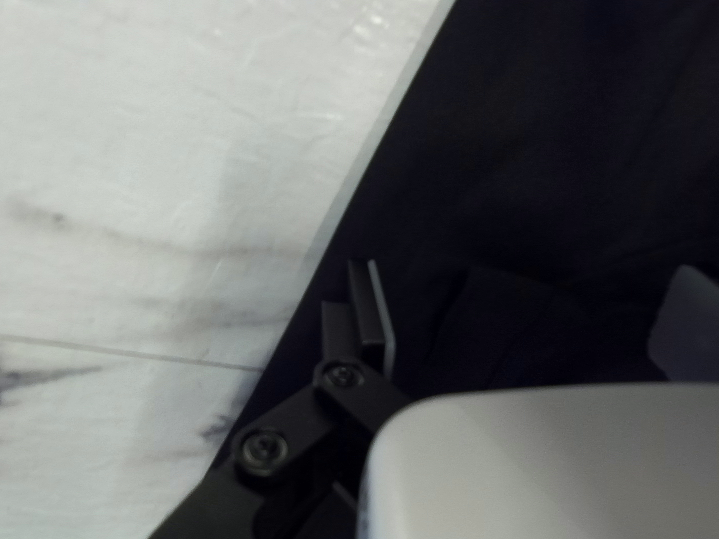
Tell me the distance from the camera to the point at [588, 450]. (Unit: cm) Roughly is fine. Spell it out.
Seven centimetres
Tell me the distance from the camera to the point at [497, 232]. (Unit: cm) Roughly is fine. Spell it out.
Eighteen centimetres
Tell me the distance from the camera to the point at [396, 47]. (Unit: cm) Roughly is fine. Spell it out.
Fourteen centimetres
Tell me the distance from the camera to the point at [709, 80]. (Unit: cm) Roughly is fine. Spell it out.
Eighteen centimetres
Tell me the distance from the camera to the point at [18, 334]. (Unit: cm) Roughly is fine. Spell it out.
Fourteen centimetres
